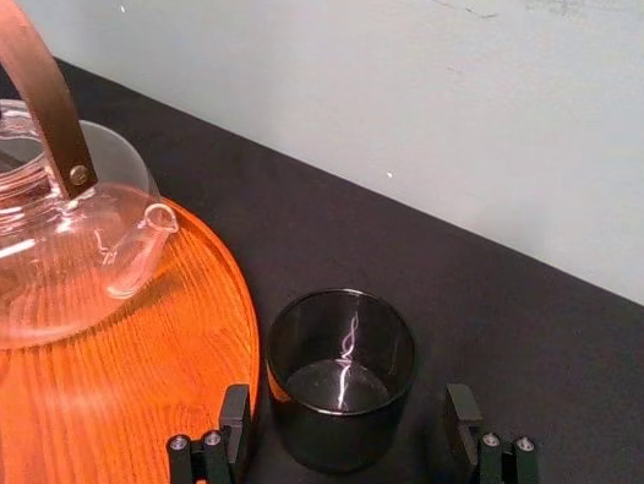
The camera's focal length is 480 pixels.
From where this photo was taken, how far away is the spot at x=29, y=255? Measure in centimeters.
22.9 centimeters
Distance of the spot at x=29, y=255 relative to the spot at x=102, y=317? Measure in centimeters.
5.2 centimeters
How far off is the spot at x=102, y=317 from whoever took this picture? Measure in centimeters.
26.2 centimeters
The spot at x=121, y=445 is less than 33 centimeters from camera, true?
yes
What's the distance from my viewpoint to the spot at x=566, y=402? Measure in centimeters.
25.0 centimeters
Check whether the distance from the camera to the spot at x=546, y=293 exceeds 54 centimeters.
no
